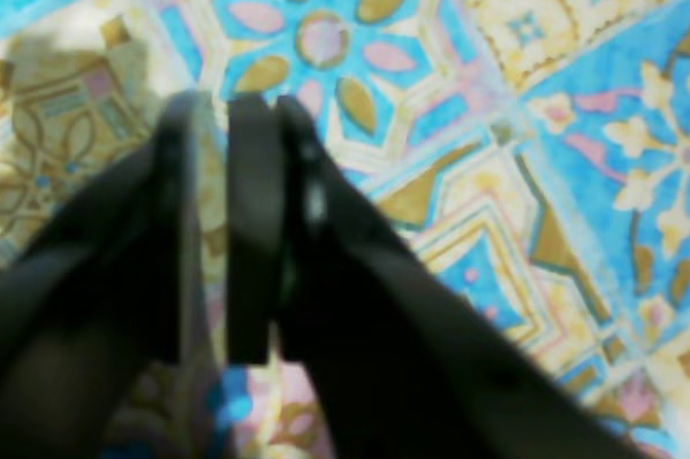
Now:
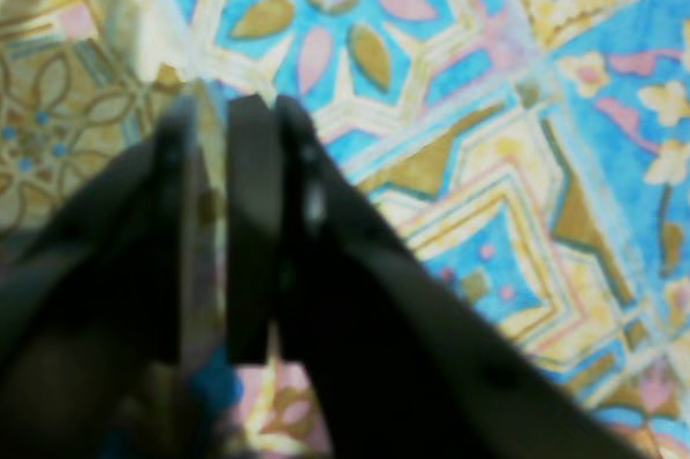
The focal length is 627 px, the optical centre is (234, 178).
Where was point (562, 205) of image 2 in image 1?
[538, 231]
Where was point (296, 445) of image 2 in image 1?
[302, 455]
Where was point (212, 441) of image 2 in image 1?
[226, 451]
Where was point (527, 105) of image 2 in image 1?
[501, 142]
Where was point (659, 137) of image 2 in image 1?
[625, 168]
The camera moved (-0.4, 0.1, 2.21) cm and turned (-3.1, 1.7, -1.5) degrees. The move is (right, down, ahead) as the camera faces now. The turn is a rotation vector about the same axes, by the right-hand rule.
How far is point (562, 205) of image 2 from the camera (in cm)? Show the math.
Match in image 1: (538, 231)
Lens distortion: small
Corrected for the turn = (538, 231) rotated by (3.1, -1.7, 1.5) degrees = (513, 204)
Disparity in x = 513 − 562 = -49 px
Pixels from centre = 513 − 234 = 279 px
Depth = (focal length × move right − pixels from centre × move ahead) ÷ disparity = (627 × (-0.4) − 279 × 2.21) ÷ (-49) = (-250.8 − 616.59) ÷ (-49) = -867.39 ÷ (-49) = 17.7 cm
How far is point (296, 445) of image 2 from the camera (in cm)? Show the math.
Match in image 1: (302, 455)
Lens distortion: small
Corrected for the turn = (302, 455) rotated by (3.1, -1.7, 1.5) degrees = (275, 416)
Disparity in y = 416 − 445 = -29 px
Pixels from centre = 416 − 178 = 238 px
Depth = (focal length × move down − pixels from centre × move ahead) ÷ disparity = (627 × 0.1 − 238 × 2.21) ÷ (-29) = (62.7 − 525.98) ÷ (-29) = -463.28 ÷ (-29) = 16.0 cm
